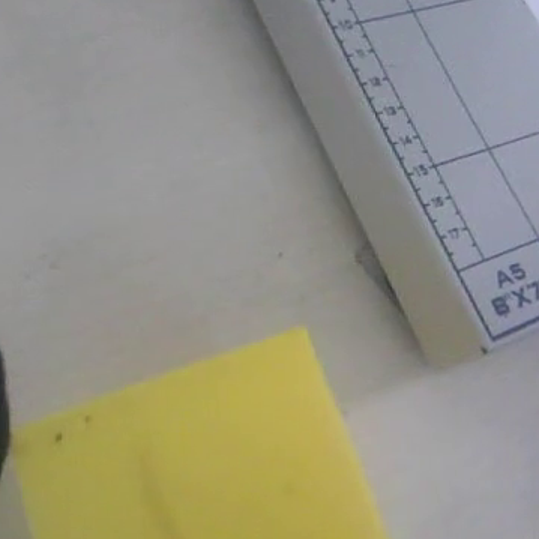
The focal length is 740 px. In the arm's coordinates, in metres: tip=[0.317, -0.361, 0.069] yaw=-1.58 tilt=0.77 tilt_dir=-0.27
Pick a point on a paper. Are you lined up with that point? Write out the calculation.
Paper: at (198, 496)
Spot straight below the gripper: (280, 445)
Gap right in the image: about -0.015 m
Gap up in the image: about -0.009 m
Image right, in the arm's axes = (cos(yaw), sin(yaw)) = (cos(-1.58), sin(-1.58)) = (-0.009, -1.000)
Image up, in the arm's axes = (-sin(yaw), cos(yaw)) = (1.000, -0.009)
Move = gap right * image right + gap up * image up = -0.015 * (-0.009, -1.000) + (-0.009) * (1.000, -0.009) = (-0.009, 0.015) m
Goal = tip + move = (0.317, -0.361) + (-0.009, 0.015) = (0.308, -0.346) m
Length of the move = sqrt((-0.009)^2 + 0.015^2) = 0.017 m
Lined up (within 0.02 m)? 0.017 < 0.02, so yes
